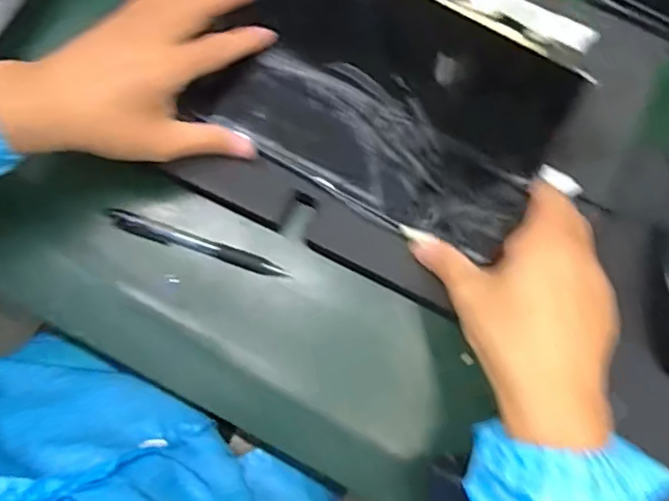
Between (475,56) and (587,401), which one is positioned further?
(475,56)

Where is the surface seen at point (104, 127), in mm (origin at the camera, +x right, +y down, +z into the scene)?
(-145, -78, 371)

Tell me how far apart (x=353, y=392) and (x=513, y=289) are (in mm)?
318

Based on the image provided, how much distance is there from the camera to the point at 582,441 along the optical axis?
0.29m

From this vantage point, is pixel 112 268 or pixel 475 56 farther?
pixel 475 56

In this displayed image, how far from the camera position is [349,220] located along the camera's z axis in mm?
466

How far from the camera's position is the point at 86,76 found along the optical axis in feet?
1.19

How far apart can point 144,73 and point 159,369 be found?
199 mm

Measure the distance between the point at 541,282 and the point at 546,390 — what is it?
6.0 centimetres

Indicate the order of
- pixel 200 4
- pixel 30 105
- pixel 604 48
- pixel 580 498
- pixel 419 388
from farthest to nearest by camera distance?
1. pixel 419 388
2. pixel 604 48
3. pixel 200 4
4. pixel 30 105
5. pixel 580 498

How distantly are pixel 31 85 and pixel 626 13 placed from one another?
1.409ft

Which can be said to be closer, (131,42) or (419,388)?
(131,42)

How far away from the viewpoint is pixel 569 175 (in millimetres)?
406

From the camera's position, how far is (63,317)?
417 mm

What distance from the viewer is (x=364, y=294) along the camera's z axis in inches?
23.49

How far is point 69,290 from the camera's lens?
0.42m

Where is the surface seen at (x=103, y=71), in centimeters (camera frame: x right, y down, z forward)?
(-14.4, -11.2, 36.5)

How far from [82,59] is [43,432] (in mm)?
255

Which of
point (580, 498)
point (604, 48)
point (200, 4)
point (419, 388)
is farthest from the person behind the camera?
point (419, 388)

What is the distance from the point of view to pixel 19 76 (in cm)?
36.4

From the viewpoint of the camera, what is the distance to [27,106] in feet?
1.17

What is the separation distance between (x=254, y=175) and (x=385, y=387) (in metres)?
0.29

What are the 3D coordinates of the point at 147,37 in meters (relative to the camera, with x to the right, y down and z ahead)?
(-0.119, -0.135, 0.372)
